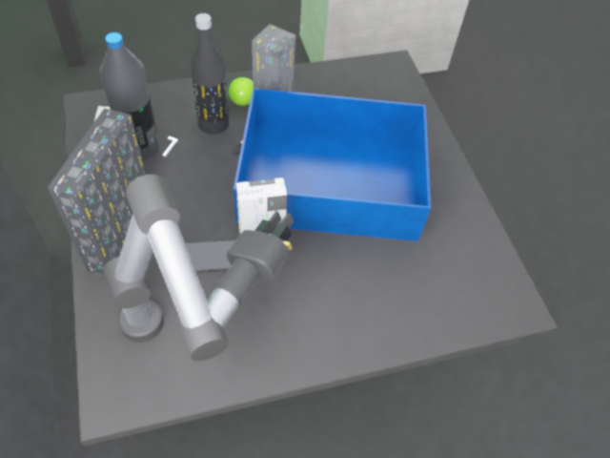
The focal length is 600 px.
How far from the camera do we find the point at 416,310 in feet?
3.97

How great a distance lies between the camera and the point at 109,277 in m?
1.01

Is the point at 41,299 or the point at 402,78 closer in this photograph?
the point at 402,78

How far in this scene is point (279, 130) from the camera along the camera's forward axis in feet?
4.83

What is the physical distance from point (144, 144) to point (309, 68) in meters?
0.52

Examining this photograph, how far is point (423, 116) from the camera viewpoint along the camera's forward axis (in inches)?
53.86

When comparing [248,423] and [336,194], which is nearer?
[336,194]

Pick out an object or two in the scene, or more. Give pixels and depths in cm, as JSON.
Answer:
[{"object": "box", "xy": [99, 189], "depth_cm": 106.5}, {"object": "bottle", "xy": [130, 93], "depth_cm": 123.1}]

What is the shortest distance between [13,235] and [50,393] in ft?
1.53

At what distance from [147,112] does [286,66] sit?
337 mm

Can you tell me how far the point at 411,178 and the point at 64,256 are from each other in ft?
4.07

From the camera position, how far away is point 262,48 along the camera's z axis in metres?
1.34

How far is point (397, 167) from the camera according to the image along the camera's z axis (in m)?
1.42

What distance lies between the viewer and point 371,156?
1.44m

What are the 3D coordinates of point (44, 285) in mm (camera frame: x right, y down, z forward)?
(-813, 177, 1870)

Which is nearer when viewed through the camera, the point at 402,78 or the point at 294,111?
the point at 294,111

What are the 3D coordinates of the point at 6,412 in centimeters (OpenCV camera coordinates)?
(-66.7, 41.0, 133.9)

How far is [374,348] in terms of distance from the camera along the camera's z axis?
3.799 feet
